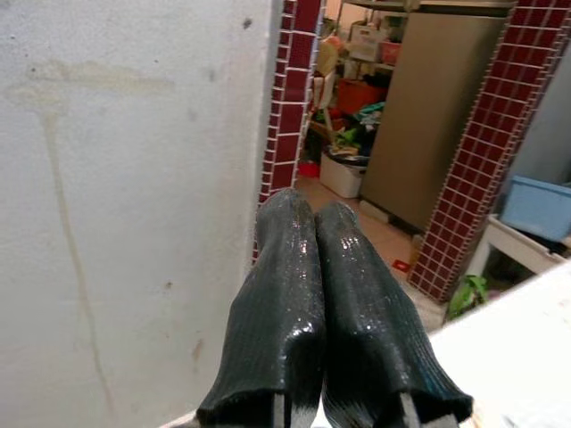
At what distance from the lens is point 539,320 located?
28.1cm

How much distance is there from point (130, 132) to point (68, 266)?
8.57 inches

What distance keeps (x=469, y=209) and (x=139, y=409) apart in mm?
1070

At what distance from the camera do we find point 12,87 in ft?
1.31

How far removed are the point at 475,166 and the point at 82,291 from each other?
1.11 metres

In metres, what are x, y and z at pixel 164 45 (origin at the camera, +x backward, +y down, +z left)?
(-0.454, -0.209, 0.154)

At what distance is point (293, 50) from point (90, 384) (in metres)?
0.65

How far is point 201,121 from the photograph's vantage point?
1.712ft

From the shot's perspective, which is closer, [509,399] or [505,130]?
[509,399]

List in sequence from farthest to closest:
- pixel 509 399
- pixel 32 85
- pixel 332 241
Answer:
pixel 32 85
pixel 509 399
pixel 332 241

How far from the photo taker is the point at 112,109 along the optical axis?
1.499ft

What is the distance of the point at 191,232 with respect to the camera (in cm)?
60.2

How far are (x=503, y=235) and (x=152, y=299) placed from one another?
1.02 meters

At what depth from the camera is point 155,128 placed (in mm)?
493

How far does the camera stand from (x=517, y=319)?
278mm

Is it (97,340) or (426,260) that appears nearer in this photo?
(97,340)

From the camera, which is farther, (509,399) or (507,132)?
(507,132)

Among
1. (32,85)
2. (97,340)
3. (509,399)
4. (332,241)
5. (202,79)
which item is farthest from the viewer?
(97,340)

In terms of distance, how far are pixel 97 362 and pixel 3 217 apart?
0.30m

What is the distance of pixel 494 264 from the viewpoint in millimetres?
1175

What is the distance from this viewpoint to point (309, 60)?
21.14 inches

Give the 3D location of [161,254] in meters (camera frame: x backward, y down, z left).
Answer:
(-0.591, 0.074, 0.204)

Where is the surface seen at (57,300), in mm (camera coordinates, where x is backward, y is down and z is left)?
(-530, 134, 339)
